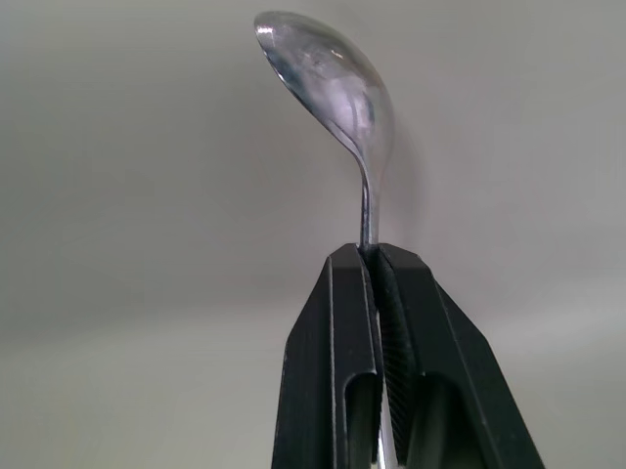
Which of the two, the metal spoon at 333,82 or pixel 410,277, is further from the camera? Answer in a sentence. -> Between the metal spoon at 333,82 and pixel 410,277, the more distant from the lens is the metal spoon at 333,82.
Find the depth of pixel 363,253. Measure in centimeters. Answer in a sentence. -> The camera is separated from pixel 363,253 by 9.1 centimeters.
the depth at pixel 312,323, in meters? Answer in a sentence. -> The estimated depth of pixel 312,323 from the camera is 0.066 meters.
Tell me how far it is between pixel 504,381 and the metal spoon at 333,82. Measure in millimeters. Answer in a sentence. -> The Euclidean distance from pixel 504,381 to the metal spoon at 333,82 measures 76 millimeters.
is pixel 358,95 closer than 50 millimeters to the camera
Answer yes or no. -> no
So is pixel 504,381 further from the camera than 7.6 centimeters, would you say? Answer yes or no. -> no
